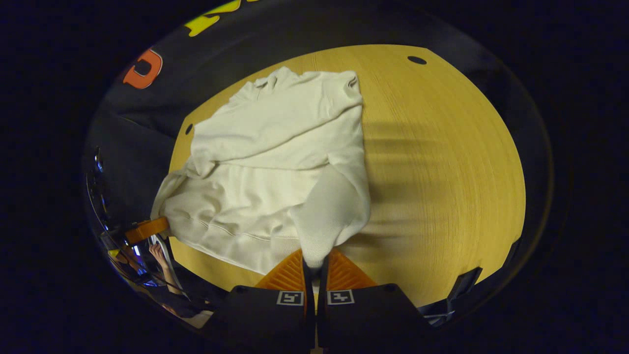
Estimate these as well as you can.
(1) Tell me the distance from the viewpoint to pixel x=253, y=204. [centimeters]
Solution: 26.6 cm
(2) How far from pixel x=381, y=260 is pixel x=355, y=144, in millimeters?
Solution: 199 mm
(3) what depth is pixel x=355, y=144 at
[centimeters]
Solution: 22.5 cm
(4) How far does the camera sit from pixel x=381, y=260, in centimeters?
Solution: 18.5 cm
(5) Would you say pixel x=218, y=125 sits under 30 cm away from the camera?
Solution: no
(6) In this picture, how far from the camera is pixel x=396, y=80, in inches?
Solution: 9.5 in
